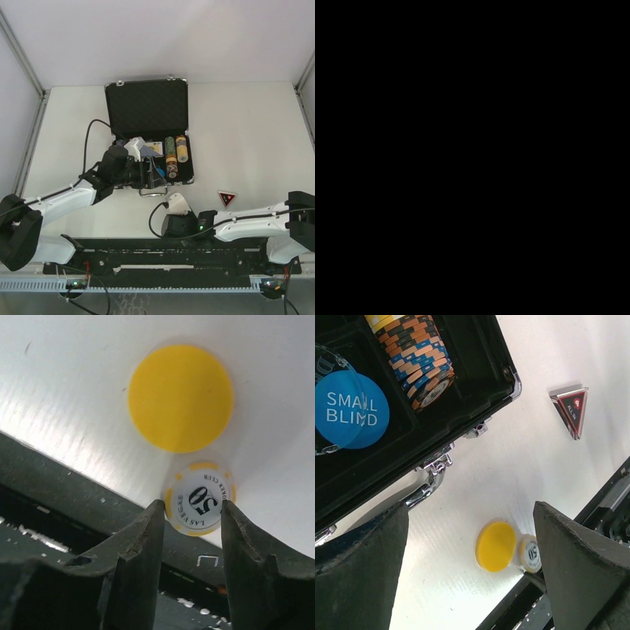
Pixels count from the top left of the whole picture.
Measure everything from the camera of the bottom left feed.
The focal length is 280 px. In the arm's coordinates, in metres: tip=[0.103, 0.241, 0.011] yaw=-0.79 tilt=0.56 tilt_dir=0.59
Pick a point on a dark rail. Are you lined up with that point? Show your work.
Dark rail: at (14, 492)
Going straight down, the gripper lands at: (193, 504)
Offset right in the picture ~ -0.100 m
Offset up in the picture ~ 0.002 m
Picture right, in the arm's axes = (cos(yaw), sin(yaw)) = (cos(-0.79), sin(-0.79)) = (0.704, -0.710)
Picture up, in the arm's axes = (-sin(yaw), cos(yaw)) = (0.710, 0.704)
Move = offset right * picture right + offset up * picture up = -0.100 * (0.704, -0.710) + 0.002 * (0.710, 0.704) = (-0.069, 0.072) m
Goal = tip + move = (0.103, 0.241) + (-0.069, 0.072) = (0.034, 0.313) m
Length of the move = sqrt((-0.069)**2 + 0.072**2) = 0.100 m
Lined up (within 0.02 m)? 0.100 >= 0.02, so no
